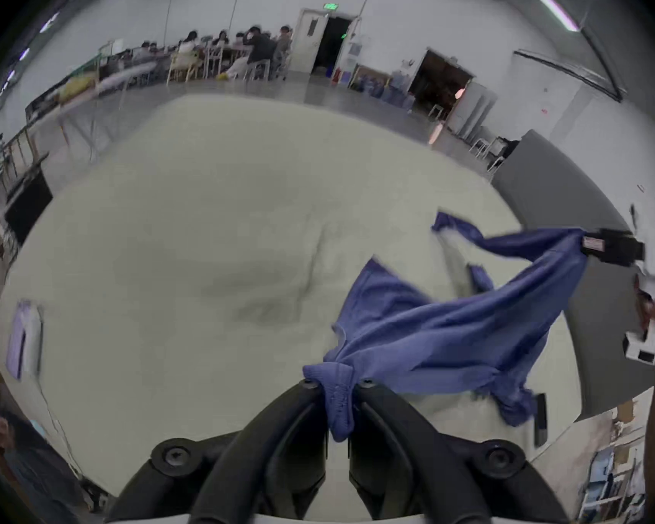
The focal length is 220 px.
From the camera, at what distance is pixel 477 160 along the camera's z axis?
12.942 ft

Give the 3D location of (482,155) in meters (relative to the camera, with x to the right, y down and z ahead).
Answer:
(4.123, -2.956, 4.455)

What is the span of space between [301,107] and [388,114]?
3.85 m

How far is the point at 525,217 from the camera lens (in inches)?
33.35

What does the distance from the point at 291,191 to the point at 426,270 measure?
35.1cm

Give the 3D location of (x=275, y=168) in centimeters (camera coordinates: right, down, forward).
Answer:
(-13.5, -24.4, 52.7)

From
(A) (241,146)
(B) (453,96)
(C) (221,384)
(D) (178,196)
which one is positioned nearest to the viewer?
(C) (221,384)

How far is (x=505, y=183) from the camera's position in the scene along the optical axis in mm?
999

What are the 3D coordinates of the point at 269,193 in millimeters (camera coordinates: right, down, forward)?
(-130, -152, 462)

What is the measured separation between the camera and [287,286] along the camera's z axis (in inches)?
13.52

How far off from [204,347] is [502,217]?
121.8cm

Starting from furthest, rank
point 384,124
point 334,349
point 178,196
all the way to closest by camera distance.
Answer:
point 384,124 → point 178,196 → point 334,349

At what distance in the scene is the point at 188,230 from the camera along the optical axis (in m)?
0.36

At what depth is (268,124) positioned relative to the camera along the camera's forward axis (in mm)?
701

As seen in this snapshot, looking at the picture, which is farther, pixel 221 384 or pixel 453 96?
pixel 453 96

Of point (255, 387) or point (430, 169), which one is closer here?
point (255, 387)

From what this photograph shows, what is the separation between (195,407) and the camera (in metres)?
0.20

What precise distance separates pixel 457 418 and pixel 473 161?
515.9 cm

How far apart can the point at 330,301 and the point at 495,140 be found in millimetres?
6728

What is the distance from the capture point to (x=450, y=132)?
4855 mm

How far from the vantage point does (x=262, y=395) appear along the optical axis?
240mm

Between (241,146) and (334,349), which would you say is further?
(241,146)

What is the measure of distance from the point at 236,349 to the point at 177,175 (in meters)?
0.45
